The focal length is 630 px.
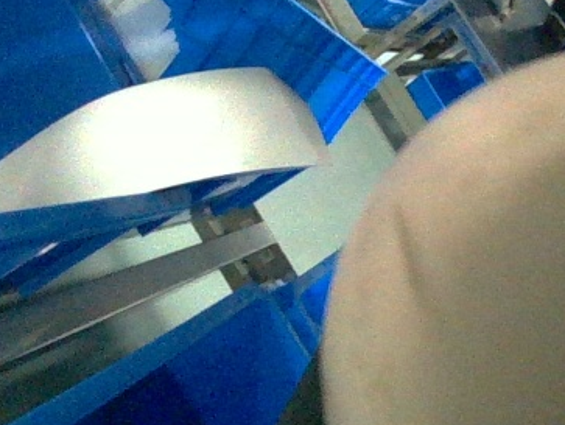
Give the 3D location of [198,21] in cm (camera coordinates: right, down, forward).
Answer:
(-7.9, -18.2, 59.1)

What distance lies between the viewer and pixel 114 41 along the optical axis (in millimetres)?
592

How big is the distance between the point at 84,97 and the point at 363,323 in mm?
530

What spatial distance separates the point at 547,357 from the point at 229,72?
0.511m

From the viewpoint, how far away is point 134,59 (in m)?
0.603

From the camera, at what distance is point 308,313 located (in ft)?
1.908

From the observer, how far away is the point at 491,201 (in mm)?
71

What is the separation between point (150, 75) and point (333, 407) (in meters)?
0.559

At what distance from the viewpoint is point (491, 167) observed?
7.3 cm

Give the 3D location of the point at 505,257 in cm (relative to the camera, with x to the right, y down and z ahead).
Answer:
(2.5, 0.5, 6.7)

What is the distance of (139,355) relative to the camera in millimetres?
360

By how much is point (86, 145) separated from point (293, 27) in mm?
211

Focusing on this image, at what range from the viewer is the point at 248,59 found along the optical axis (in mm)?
586

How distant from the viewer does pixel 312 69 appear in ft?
2.072

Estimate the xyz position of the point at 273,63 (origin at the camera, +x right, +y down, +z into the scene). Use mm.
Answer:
(-9, -142, 588)

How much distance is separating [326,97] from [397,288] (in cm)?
66.0

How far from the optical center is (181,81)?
1.724ft
